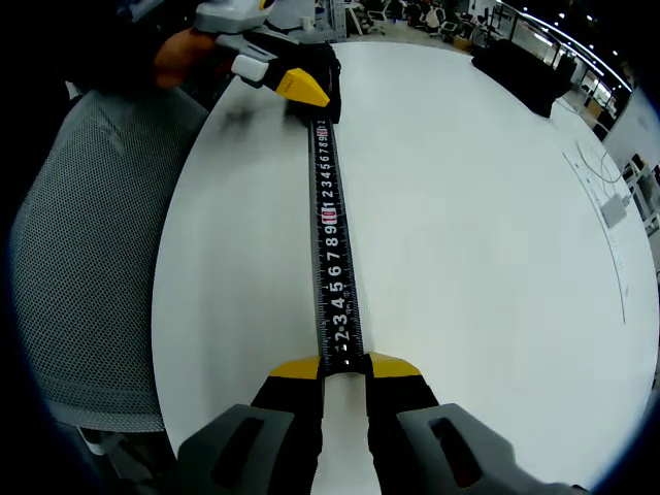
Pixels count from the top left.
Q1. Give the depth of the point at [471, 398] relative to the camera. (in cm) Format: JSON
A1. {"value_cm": 10.5}

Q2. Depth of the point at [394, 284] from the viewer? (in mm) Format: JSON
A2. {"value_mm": 140}

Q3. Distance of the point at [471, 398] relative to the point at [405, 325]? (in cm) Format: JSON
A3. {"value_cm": 7.6}

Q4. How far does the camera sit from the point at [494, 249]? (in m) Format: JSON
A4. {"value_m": 0.143}

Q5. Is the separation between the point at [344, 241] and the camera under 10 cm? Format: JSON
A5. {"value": false}

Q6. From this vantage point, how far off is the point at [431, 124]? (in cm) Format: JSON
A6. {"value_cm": 20.0}

